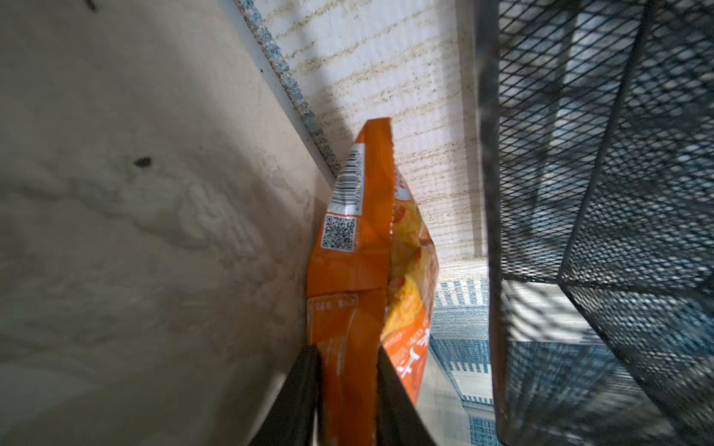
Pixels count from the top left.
**Question:** Which of the point at [113, 35] or the point at [236, 117] is the shorter distance from the camera?
A: the point at [113, 35]
B: the point at [236, 117]
**Answer:** A

**Question:** Depth estimate for the point at [178, 179], please.
A: 22.0cm
B: 6.2cm
C: 9.5cm
D: 14.4cm
**Answer:** B

**Question:** Which one is farther, camera-wise: the point at [235, 325] or the point at [359, 196]?
A: the point at [359, 196]
B: the point at [235, 325]
**Answer:** A

**Question:** Compute the depth of the point at [481, 396] in camera coordinates.
A: 45.7cm
B: 121.2cm
C: 74.4cm
D: 28.1cm
**Answer:** C

**Question:** What depth would a depth sensor at the camera report for the point at [406, 167]?
A: 5.3cm
B: 16.2cm
C: 3.0cm
D: 9.3cm
**Answer:** B

